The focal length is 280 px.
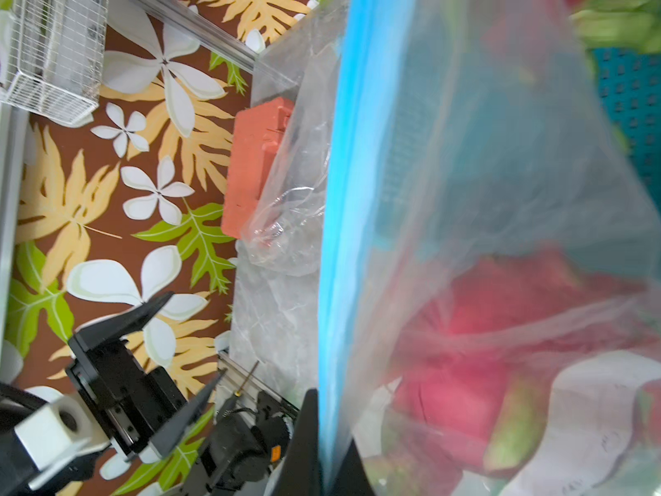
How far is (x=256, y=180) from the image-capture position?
54.9 cm

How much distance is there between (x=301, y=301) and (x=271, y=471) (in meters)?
0.255

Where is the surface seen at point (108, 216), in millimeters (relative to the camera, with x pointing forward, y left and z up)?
(539, 450, 59)

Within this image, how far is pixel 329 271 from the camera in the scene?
7.2cm

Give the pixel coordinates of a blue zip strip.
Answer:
(353,214)

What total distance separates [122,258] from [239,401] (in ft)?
1.282

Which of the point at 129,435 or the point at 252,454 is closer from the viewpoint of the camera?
the point at 129,435

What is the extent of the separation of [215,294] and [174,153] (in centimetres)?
33.6

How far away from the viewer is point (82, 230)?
0.510 metres

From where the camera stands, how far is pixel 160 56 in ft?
1.958

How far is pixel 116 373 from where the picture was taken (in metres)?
0.255

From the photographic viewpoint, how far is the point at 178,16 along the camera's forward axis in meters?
0.598

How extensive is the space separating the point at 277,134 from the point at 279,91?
16.9cm

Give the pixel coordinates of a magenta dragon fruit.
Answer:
[502, 343]

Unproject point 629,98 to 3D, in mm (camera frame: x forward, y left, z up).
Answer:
(242, -249, 116)

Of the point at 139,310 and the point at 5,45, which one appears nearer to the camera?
the point at 139,310

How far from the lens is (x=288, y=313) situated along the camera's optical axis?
0.542 metres

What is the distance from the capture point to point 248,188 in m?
0.570

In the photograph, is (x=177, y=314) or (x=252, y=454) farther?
(x=177, y=314)
